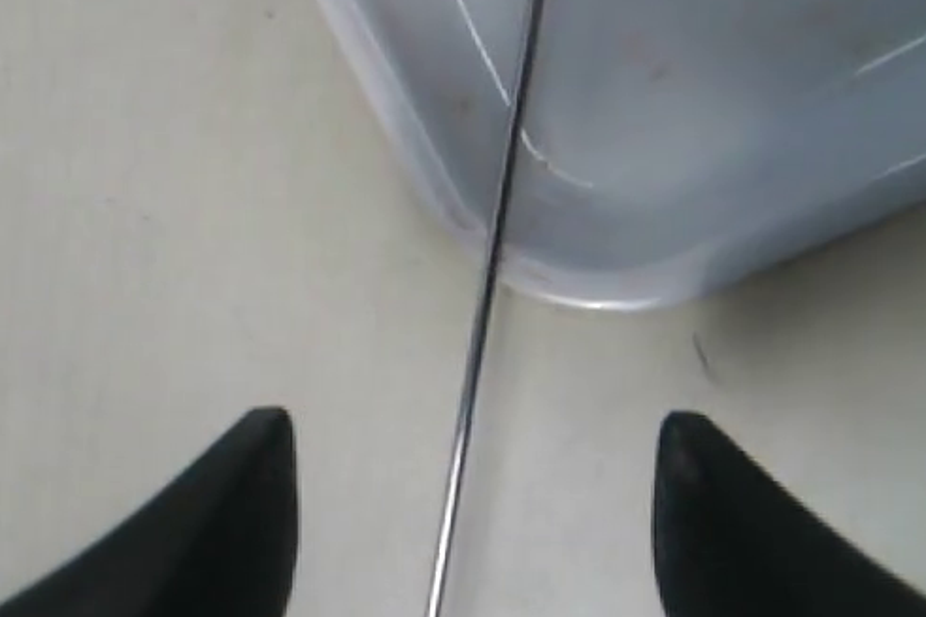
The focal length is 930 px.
1. Should the operator aim the camera further right or left to frame the white tray located at (821, 29) in the middle?
right
2. If the white tray located at (821, 29) were knocked straight sideways toward the closer of the photo's left and right edges, which edge would it head for, left or right?
right
